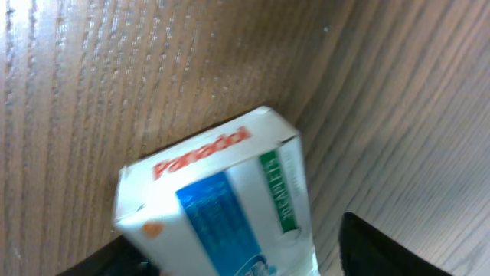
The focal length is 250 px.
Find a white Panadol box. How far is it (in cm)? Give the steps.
Pixel: (211, 208)
Endpoints: (114, 214), (306, 188)
Apparent span = √((306 - 114)² + (214 - 188)²) = 194 px
Physical span ≈ 5.3 cm
Depth = focal length × physical span / apparent span = 250 × 5.3 / 194 = 6.8 cm
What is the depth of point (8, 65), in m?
0.064
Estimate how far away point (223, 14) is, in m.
0.075
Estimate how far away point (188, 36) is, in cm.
7.4
